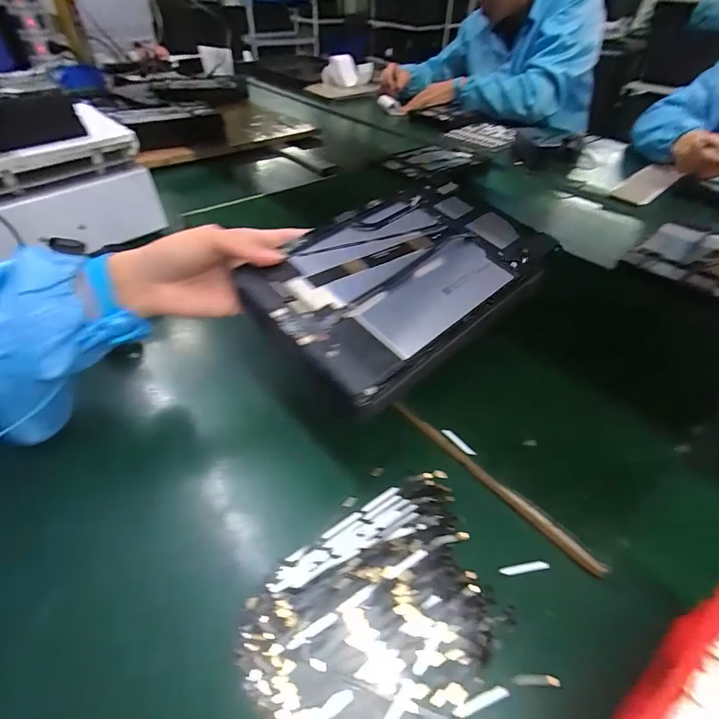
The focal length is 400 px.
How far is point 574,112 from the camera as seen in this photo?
3.631 feet

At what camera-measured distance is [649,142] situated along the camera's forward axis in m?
0.866

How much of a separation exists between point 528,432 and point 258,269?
0.261 meters

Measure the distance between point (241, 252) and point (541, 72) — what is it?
1.112 metres

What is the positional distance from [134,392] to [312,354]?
240mm

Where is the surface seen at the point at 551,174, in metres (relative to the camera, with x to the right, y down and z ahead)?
(0.386, -0.372, 0.804)

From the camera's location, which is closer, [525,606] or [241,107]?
[525,606]

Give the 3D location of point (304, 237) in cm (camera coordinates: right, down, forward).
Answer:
(-4.5, -10.0, 32.8)

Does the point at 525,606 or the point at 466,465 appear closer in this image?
the point at 525,606

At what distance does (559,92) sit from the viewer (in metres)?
1.048

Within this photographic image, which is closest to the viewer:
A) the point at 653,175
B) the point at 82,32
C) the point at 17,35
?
the point at 653,175

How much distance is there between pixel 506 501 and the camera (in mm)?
306

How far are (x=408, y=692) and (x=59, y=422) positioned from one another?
1.062 ft

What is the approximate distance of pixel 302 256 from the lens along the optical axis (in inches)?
12.43

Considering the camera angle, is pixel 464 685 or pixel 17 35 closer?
pixel 464 685

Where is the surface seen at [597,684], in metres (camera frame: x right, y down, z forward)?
(0.138, 0.189, 0.232)

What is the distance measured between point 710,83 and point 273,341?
1175 millimetres

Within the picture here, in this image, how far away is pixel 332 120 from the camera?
1.203m

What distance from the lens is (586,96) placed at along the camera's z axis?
3.537 feet

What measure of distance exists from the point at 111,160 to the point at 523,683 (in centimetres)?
67.9

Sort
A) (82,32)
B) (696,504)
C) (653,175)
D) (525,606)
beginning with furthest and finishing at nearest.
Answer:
1. (82,32)
2. (653,175)
3. (696,504)
4. (525,606)

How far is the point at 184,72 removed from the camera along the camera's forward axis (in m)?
1.555

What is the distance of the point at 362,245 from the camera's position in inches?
13.01
